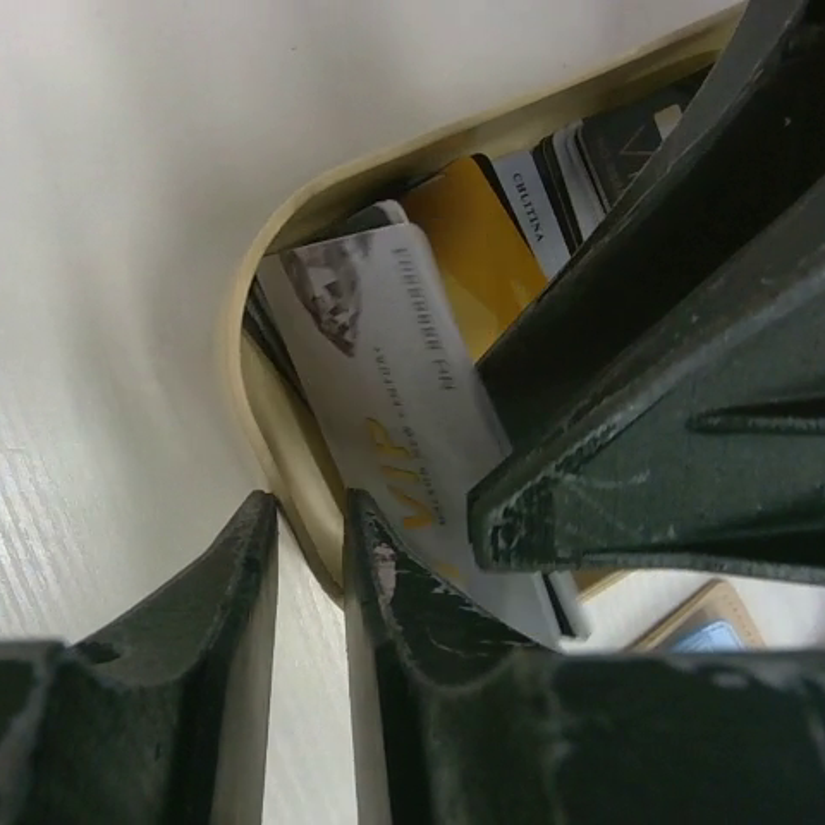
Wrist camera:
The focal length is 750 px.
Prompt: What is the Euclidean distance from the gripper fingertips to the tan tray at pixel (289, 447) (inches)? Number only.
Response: 0.5

